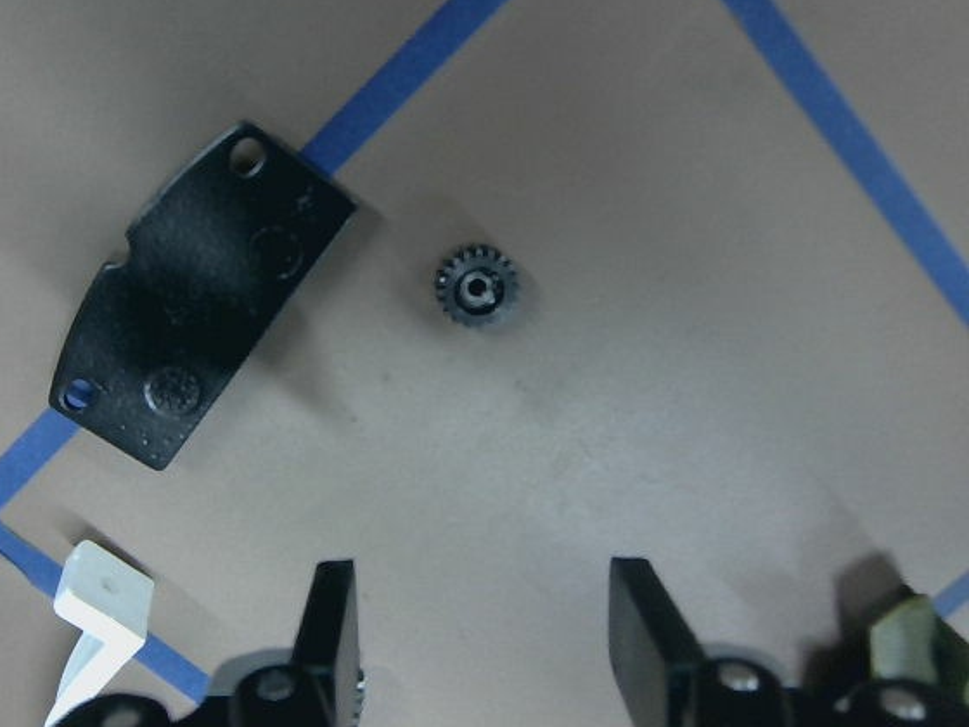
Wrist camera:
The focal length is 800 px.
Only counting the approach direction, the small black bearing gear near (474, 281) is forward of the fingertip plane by 2.5 inches.
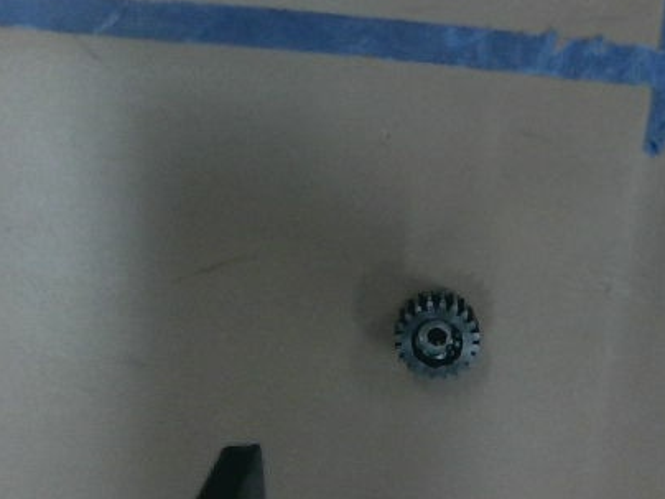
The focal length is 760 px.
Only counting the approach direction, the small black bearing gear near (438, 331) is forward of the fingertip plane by 1.4 inches.
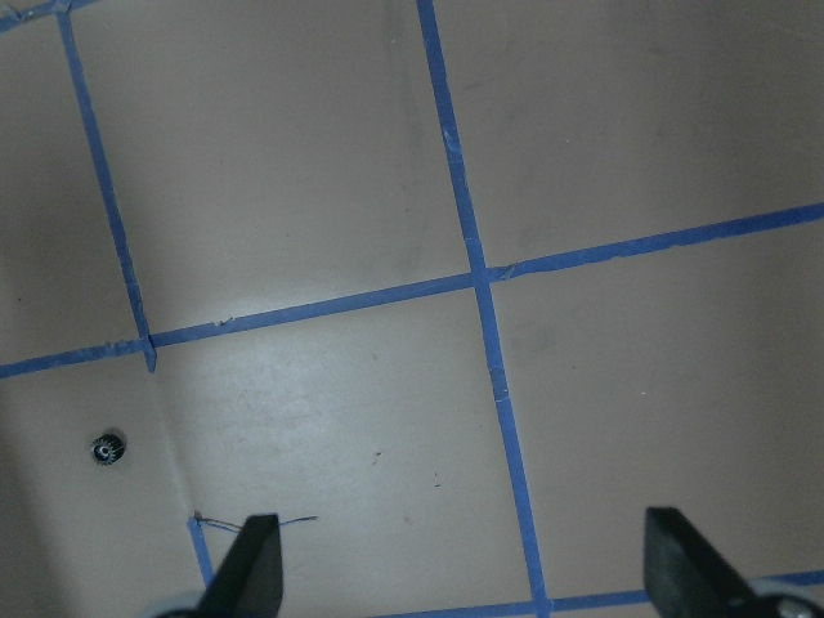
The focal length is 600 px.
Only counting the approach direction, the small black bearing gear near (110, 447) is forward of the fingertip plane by 11.2 inches.
